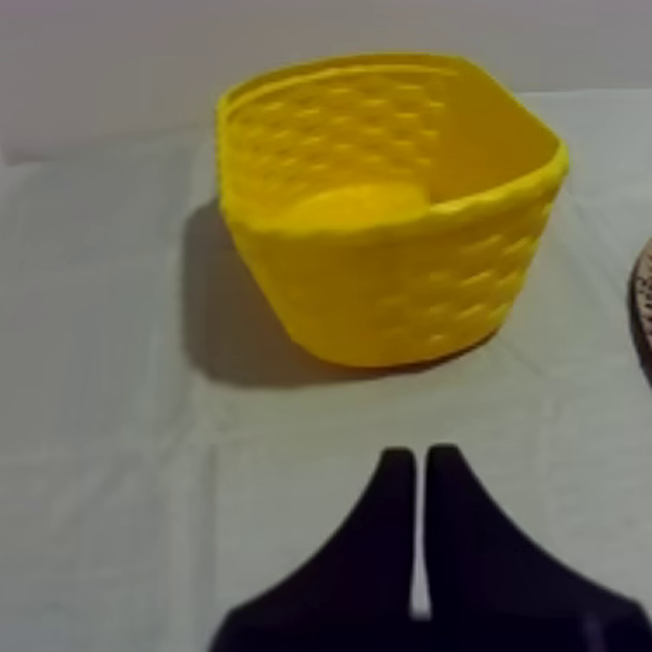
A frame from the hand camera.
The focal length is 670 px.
Question: I'd like to know the width of the yellow basket. Tell me briefly.
Answer: About 0.167 m, judging by the image.

Question: Depth of the yellow basket from the viewer? Tell me briefly.
Answer: 0.535 m from the camera.

